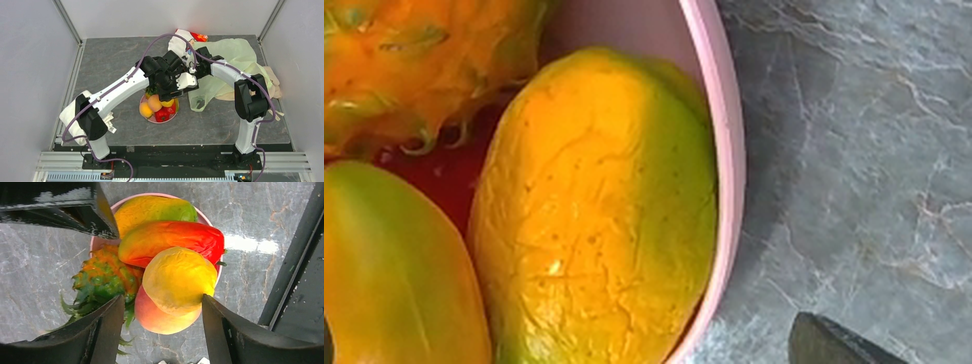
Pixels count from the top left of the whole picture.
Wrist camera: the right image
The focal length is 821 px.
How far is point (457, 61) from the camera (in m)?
0.18
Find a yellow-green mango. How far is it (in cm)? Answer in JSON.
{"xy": [597, 239], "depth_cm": 17.8}
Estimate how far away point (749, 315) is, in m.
0.24
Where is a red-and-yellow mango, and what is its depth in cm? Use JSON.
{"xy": [387, 344], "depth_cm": 17.4}
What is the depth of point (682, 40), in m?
0.20
